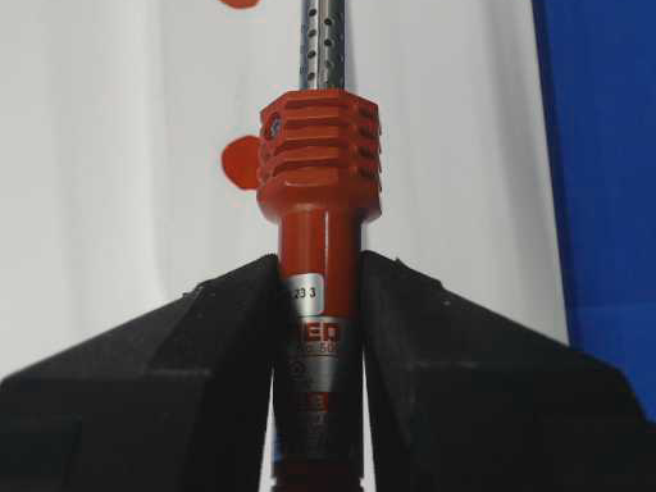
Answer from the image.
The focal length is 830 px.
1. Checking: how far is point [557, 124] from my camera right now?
Roughly 0.323 m.
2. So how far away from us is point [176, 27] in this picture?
Around 0.286 m.
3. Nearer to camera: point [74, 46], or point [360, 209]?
Point [360, 209], I think.
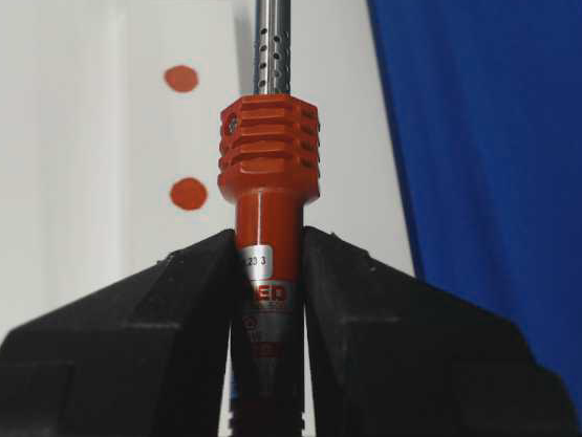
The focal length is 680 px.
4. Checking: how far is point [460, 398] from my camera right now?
Roughly 0.074 m.
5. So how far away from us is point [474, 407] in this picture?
Around 0.073 m.
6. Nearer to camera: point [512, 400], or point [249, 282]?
Point [512, 400], I think.
